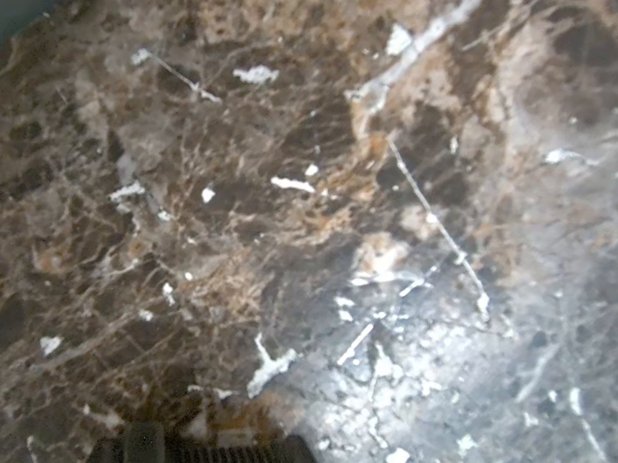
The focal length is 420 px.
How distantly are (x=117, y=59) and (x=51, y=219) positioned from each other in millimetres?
41

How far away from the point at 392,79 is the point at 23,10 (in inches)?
3.50

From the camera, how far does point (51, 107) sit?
91 millimetres

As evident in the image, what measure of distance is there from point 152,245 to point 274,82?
0.157 ft

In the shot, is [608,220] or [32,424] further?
[608,220]

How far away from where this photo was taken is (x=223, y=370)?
100 millimetres

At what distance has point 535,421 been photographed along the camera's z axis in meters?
0.118

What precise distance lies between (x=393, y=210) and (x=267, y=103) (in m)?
0.039

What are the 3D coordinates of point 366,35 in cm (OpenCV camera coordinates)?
(1.3, -4.5, 11.0)

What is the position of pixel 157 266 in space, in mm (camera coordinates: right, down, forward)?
(-37, 8, 97)

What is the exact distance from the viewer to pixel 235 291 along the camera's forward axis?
0.101m

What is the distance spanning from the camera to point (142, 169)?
9.6 centimetres

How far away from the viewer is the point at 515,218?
4.63 inches

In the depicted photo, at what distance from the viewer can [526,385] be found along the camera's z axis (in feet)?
0.386

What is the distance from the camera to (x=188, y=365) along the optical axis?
9.8 cm

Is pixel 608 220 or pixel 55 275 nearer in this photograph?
pixel 55 275

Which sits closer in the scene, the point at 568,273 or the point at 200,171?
the point at 200,171

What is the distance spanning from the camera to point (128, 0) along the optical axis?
0.096 metres

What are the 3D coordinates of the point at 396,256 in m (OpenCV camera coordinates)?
(0.019, 0.006, 0.111)

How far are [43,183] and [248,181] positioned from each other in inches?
2.00

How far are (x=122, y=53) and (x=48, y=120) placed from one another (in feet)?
0.080
